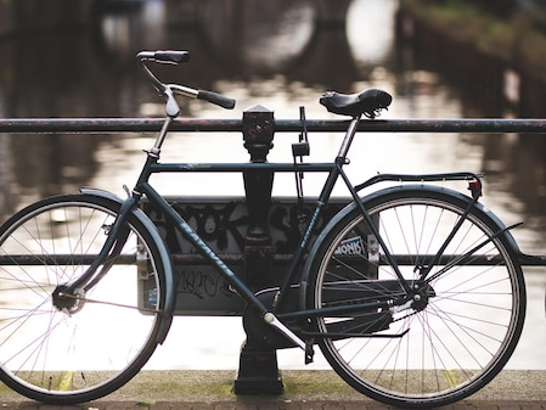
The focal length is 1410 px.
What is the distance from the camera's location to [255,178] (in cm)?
437

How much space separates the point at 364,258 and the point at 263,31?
2410 inches

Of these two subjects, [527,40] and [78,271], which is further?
[527,40]

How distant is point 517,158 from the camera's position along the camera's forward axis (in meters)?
23.5

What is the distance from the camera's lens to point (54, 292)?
4250 millimetres

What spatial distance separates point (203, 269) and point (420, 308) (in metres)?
0.70

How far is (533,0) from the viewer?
3887 centimetres

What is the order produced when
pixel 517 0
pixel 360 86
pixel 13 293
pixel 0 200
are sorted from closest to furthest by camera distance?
pixel 13 293 → pixel 0 200 → pixel 360 86 → pixel 517 0

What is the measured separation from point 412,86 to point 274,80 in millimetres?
5238

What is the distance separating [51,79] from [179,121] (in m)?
33.5

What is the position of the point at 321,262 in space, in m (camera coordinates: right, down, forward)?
(0.14, 0.17, 4.19)

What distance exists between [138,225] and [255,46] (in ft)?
167

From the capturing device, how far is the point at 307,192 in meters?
19.7

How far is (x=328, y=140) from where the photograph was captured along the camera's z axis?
2560 cm

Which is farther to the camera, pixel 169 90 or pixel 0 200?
pixel 0 200

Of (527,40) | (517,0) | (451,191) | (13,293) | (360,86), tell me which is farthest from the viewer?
(517,0)

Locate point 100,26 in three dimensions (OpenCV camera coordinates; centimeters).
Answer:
(-736, -762, 6003)

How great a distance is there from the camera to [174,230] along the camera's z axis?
4.48m

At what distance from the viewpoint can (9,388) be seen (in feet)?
14.6

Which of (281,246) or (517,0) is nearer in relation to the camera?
(281,246)

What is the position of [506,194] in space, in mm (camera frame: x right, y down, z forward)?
(3325, -156, 20140)

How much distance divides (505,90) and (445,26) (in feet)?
39.8

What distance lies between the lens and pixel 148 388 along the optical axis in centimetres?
445
